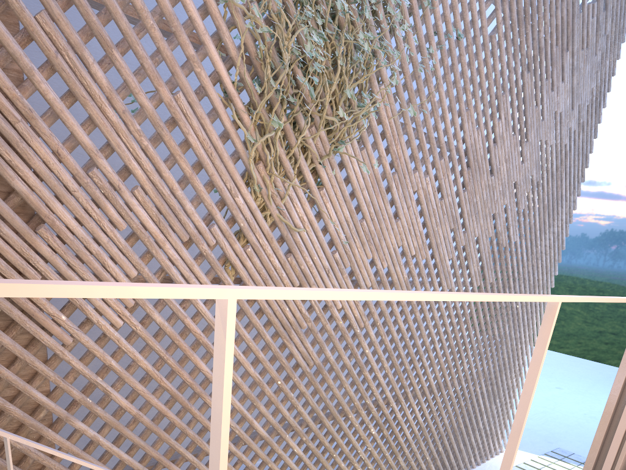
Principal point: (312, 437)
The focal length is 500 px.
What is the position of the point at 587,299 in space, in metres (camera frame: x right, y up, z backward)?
(0.43, 0.22, -0.80)

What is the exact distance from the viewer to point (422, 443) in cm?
382

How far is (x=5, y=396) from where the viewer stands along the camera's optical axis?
163 centimetres

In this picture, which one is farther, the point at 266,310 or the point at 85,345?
the point at 266,310

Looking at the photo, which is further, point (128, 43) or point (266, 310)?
point (266, 310)

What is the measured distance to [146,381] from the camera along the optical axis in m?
1.95

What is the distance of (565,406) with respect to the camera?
289 inches

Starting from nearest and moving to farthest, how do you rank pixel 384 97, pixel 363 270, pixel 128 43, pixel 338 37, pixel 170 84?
pixel 128 43, pixel 170 84, pixel 338 37, pixel 384 97, pixel 363 270

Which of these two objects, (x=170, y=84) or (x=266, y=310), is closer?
(x=170, y=84)

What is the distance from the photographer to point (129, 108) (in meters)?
2.83

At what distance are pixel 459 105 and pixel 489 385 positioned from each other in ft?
7.48

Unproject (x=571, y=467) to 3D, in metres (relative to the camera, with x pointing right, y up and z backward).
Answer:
(2.65, -0.31, -5.15)

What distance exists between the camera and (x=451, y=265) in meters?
3.38

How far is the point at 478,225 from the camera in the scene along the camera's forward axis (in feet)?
10.9

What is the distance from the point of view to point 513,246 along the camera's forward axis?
151 inches

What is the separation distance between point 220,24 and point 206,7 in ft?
0.19

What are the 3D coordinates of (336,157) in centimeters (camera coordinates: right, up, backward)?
(18, 214, -385)

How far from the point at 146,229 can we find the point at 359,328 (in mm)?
1326

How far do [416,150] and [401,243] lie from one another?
1.47 ft

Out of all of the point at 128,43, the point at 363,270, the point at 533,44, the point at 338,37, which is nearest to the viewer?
the point at 128,43

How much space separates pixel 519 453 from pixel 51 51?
16.8 ft

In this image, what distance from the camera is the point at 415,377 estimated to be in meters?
3.52

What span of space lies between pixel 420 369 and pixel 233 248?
1785mm
